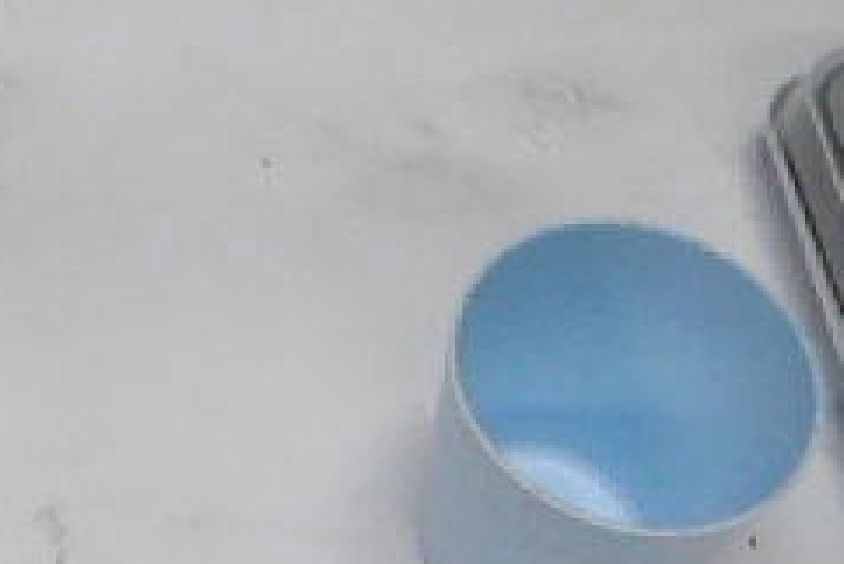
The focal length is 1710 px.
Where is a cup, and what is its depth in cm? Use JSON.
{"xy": [628, 404], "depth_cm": 40.8}
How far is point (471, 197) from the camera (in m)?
0.474
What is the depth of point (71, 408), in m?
0.426
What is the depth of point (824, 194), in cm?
44.5
